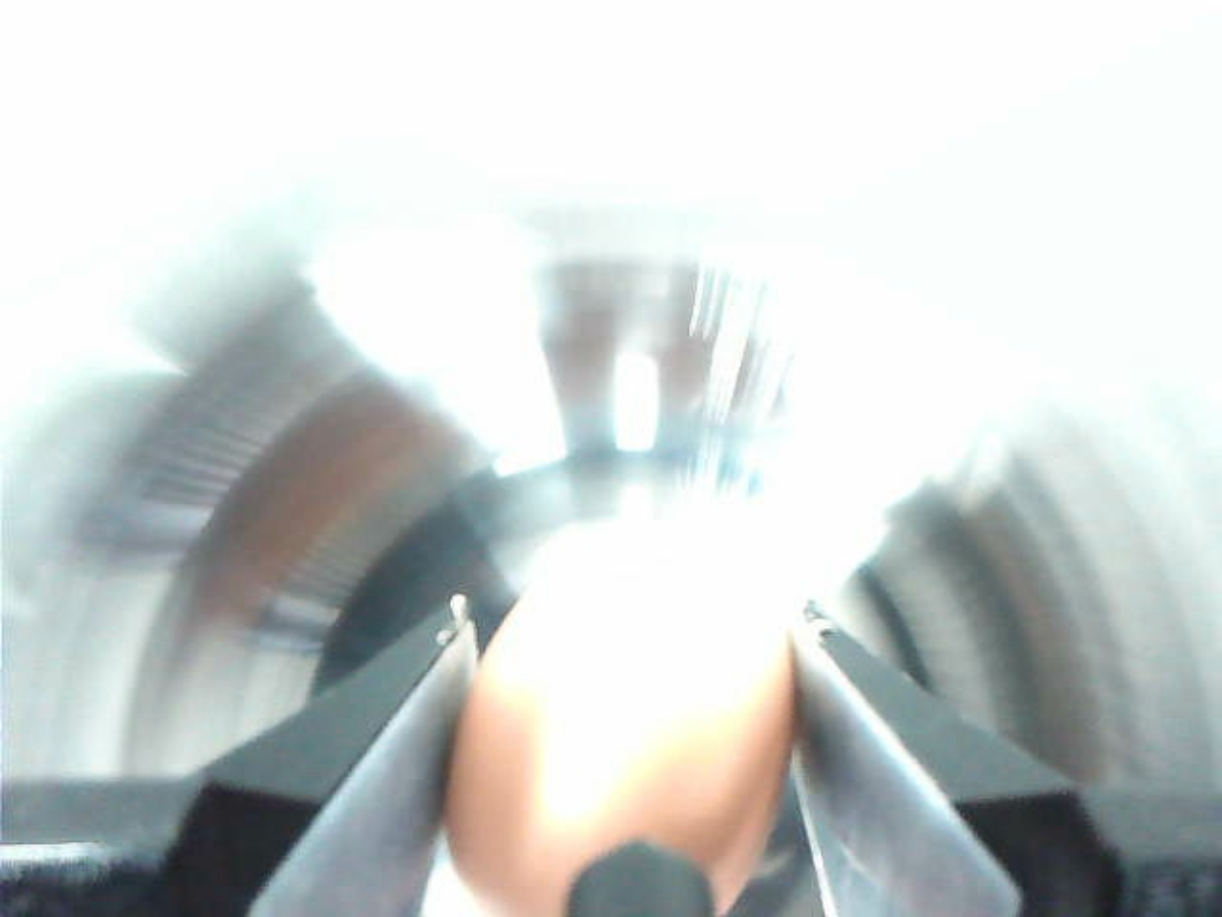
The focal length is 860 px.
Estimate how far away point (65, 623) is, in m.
0.171
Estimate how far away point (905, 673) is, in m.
0.232
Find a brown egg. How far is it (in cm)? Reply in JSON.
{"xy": [631, 711], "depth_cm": 9.7}
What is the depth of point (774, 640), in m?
0.113
